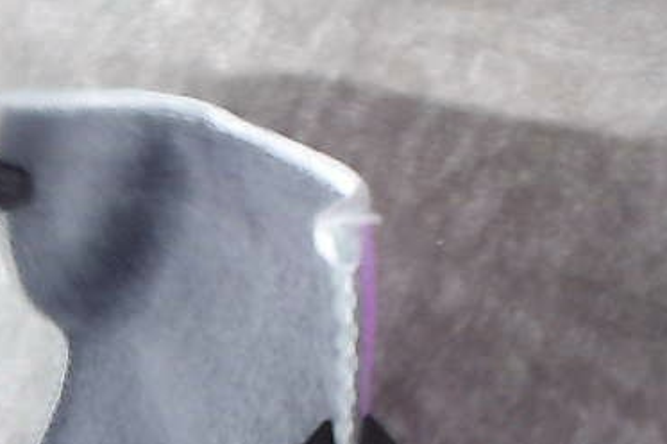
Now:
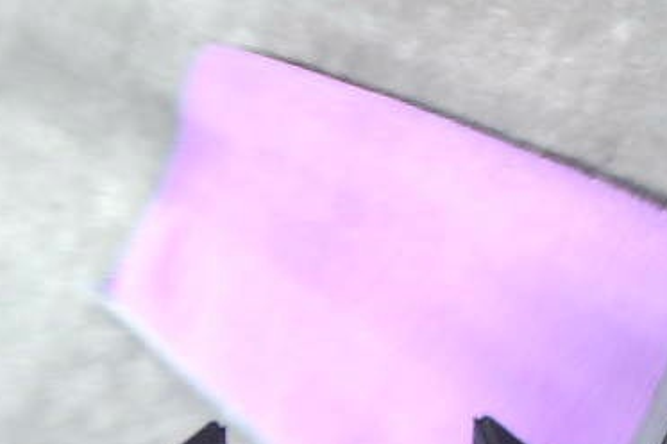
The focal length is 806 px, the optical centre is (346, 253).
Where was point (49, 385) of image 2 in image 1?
out of view
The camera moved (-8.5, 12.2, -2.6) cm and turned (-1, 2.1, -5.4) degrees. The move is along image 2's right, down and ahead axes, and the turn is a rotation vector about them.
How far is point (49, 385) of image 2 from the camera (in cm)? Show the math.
Same point in image 1: out of view, so can't triangulate
Estimated depth ≈ 35.9 cm
